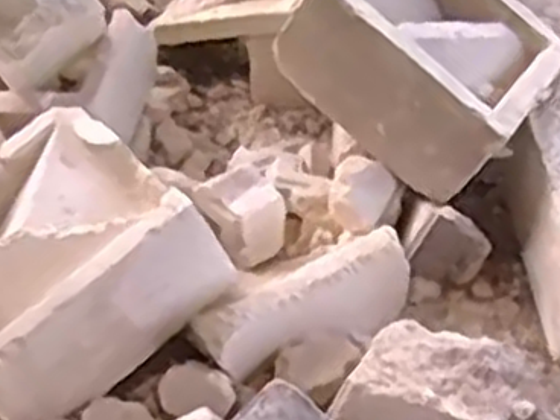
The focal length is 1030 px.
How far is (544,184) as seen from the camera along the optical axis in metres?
0.834

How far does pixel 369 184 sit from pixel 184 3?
300 mm

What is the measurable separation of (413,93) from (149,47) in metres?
0.288

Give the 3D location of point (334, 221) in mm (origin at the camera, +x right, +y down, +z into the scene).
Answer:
(46, 10, 876)

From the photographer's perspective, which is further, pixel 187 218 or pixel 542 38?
pixel 542 38

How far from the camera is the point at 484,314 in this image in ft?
2.836

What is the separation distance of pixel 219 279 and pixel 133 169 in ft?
0.378

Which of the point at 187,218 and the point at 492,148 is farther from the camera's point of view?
the point at 492,148

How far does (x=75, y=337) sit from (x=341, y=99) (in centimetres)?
29.5

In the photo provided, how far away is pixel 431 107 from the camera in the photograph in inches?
32.14

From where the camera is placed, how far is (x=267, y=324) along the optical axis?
761 mm

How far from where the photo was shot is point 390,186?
86.9 centimetres

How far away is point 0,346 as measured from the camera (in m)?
0.706

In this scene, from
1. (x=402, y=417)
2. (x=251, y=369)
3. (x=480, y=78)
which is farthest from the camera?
(x=480, y=78)

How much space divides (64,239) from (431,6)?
397 mm

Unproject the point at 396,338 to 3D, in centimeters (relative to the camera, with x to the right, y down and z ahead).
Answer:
(8.4, 9.3, 74.3)

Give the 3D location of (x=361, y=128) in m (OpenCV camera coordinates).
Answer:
(0.068, -0.068, 0.865)

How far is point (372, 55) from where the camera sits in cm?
81.8

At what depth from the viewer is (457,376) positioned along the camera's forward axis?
705mm

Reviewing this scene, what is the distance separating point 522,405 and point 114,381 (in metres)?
0.312

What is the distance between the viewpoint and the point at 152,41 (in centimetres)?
99.9

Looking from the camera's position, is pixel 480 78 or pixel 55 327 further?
pixel 480 78

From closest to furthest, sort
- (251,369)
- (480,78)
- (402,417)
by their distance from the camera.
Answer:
(402,417)
(251,369)
(480,78)
